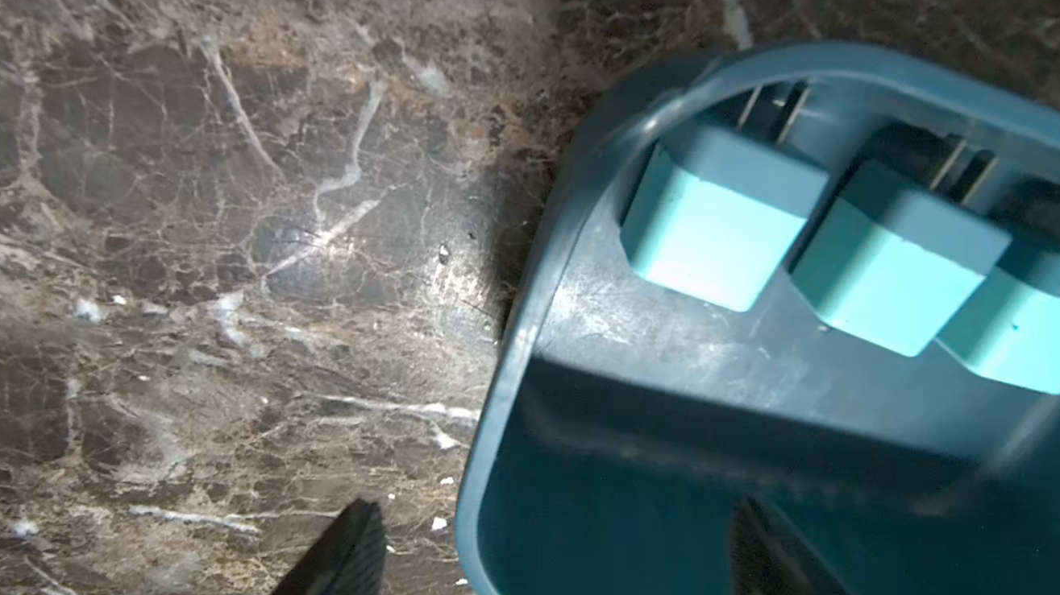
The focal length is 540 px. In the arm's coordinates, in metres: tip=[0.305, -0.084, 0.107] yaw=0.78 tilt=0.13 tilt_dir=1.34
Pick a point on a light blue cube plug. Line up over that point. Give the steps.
Light blue cube plug: at (725, 200)
Spot straight below the gripper: (523, 269)
Offset right in the picture ≈ 0.051 m
Offset up in the picture ≈ 0.032 m
Picture right, in the arm's axes = (cos(yaw), sin(yaw)) = (cos(0.78), sin(0.78)) = (0.711, 0.703)
Picture up, in the arm's axes = (-sin(yaw), cos(yaw)) = (-0.703, 0.711)
Move = offset right × picture right + offset up × picture up = 0.051 × (0.711, 0.703) + 0.032 × (-0.703, 0.711) = (0.014, 0.059) m
Target = tip + move = (0.305, -0.084) + (0.014, 0.059) = (0.319, -0.025) m
Distance to move = √(0.014² + 0.059²) = 0.061 m
Lined up already (within 0.02 m)? 0.061 ≥ 0.02, so no
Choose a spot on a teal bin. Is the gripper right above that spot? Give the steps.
Teal bin: at (1037, 532)
Spot straight below the gripper: (523, 269)
Offset right in the picture ≈ 0.192 m
Offset up in the picture ≈ -0.101 m
Picture right, in the arm's axes = (cos(yaw), sin(yaw)) = (cos(0.78), sin(0.78)) = (0.711, 0.703)
Picture up, in the arm's axes = (-sin(yaw), cos(yaw)) = (-0.703, 0.711)
Move = offset right × picture right + offset up × picture up = 0.192 × (0.711, 0.703) + (-0.101) × (-0.703, 0.711) = (0.208, 0.063) m
Target = tip + move = (0.305, -0.084) + (0.208, 0.063) = (0.513, -0.021) m
Distance to move = √(0.208² + 0.063²) = 0.217 m
Lined up (within 0.02 m)? 0.217 ≥ 0.02, so no
